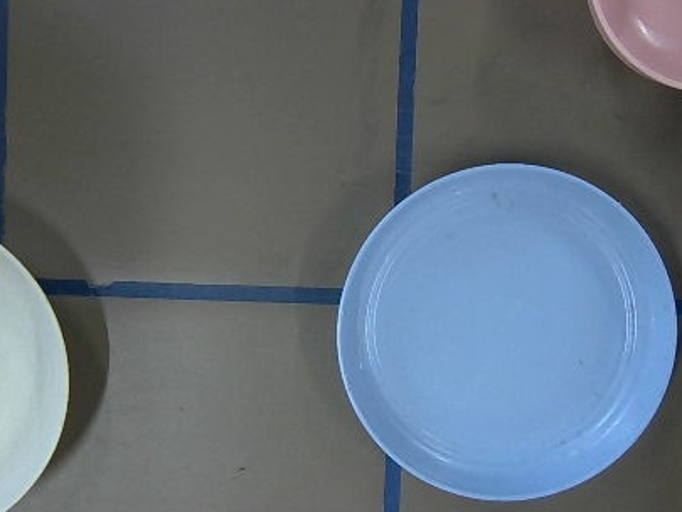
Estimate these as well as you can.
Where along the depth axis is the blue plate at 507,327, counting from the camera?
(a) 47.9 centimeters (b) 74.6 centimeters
a
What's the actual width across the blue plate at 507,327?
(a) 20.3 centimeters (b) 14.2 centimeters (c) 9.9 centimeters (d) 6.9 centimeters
a
